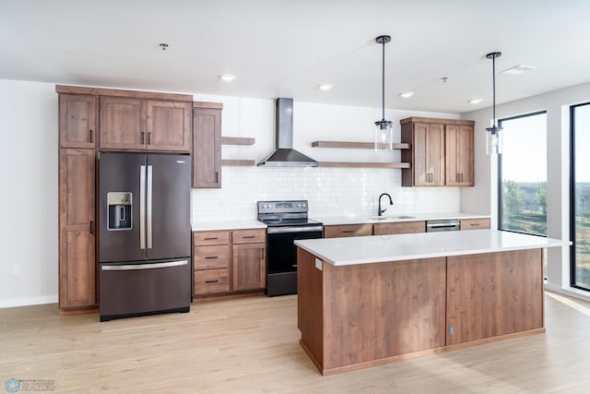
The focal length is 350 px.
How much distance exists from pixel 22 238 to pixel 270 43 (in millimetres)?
3686

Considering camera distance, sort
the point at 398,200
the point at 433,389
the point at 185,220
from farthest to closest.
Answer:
the point at 398,200 → the point at 185,220 → the point at 433,389

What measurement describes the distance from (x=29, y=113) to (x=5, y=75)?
18.0 inches

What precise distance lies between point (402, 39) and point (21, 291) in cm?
494

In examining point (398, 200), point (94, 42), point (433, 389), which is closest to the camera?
point (433, 389)

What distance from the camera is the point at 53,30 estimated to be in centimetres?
276

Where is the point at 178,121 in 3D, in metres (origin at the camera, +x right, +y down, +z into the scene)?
(-1.39, -0.90, 4.20)

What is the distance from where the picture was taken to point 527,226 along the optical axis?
518cm

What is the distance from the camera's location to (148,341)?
322 centimetres

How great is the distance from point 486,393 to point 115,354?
2857 millimetres

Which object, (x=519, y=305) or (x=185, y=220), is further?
(x=185, y=220)

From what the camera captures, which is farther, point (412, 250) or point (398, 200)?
point (398, 200)

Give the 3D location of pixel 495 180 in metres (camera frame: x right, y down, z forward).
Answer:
(3.19, -0.26, 5.62)

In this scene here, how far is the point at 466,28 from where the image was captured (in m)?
2.73

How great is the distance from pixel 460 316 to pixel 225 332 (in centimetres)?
214

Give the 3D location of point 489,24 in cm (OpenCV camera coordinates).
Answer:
(147, -130, 266)

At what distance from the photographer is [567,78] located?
4121mm

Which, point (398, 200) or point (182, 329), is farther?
point (398, 200)

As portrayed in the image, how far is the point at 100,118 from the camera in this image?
3941 millimetres

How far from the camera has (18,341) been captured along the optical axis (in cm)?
320

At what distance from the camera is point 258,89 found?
4582 mm

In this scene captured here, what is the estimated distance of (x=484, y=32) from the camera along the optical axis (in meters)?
2.81

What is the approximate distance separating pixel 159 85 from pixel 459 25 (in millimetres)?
3314
